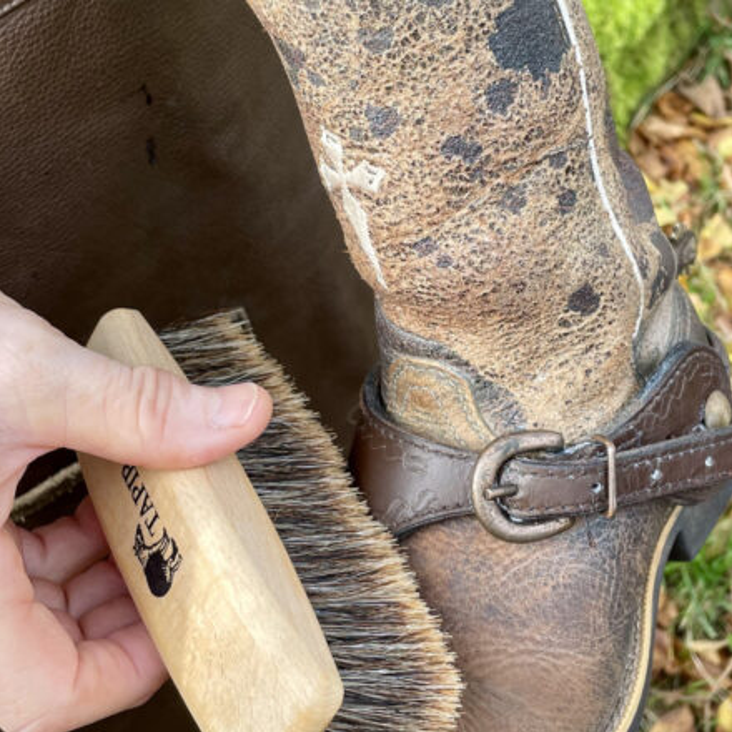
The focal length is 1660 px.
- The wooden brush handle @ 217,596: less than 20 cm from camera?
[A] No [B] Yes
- A
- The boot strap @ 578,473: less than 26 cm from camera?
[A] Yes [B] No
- B
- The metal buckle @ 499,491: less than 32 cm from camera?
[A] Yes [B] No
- B
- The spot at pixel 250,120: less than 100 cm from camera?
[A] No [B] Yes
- B
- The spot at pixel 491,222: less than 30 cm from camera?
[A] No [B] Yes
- A
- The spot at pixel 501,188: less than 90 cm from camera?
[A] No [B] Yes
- B
